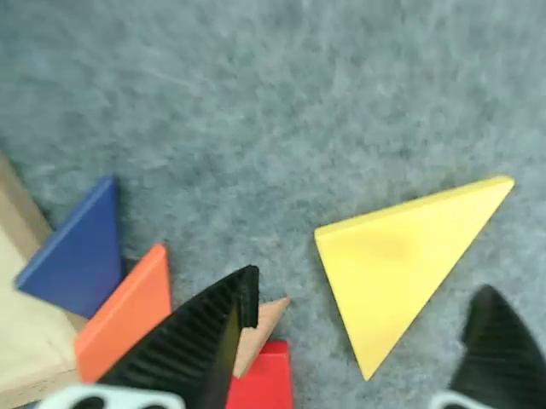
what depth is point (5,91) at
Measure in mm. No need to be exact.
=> About 136 millimeters from the camera.
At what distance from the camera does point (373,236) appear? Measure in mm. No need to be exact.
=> I'd say 135 millimeters.
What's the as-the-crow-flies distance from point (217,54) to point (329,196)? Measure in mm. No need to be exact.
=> Roughly 62 millimeters in a straight line.
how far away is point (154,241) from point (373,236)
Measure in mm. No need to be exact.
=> ~83 millimeters
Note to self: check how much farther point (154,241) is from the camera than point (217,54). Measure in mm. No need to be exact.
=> 22 millimeters.
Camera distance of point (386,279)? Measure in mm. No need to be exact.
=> Estimated at 140 millimeters.
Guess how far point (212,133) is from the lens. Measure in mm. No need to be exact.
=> Roughly 136 millimeters.
